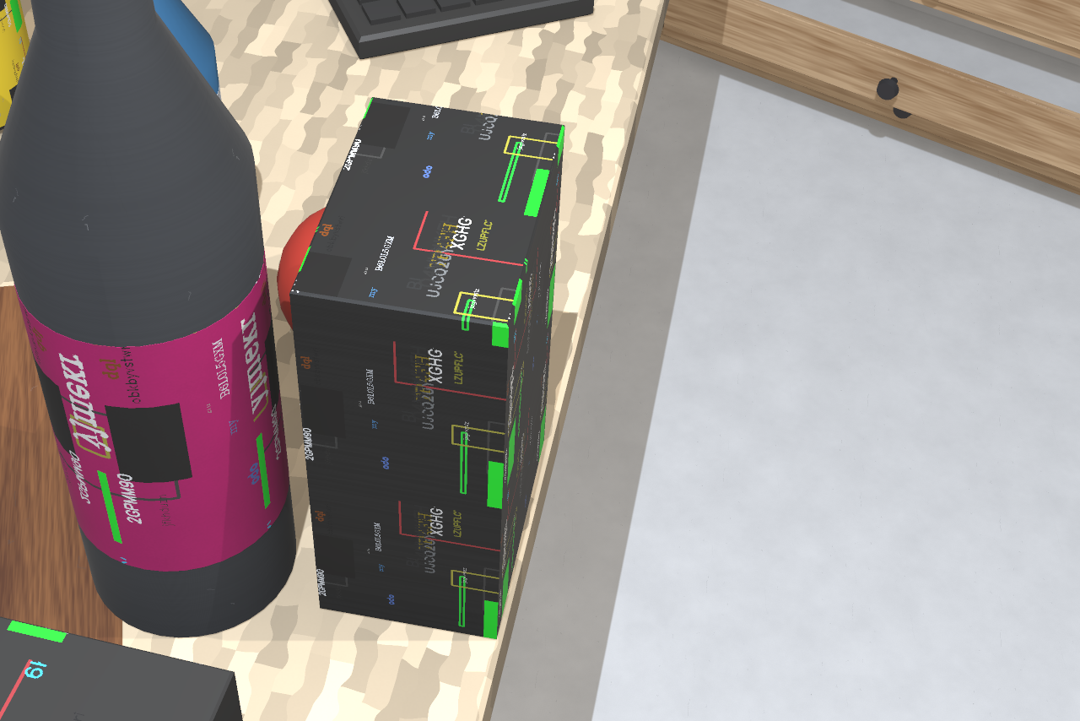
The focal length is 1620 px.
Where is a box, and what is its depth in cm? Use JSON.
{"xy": [428, 360], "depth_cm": 48.8}
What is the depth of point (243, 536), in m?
0.557
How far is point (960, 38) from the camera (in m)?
2.181
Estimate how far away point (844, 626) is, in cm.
165.4
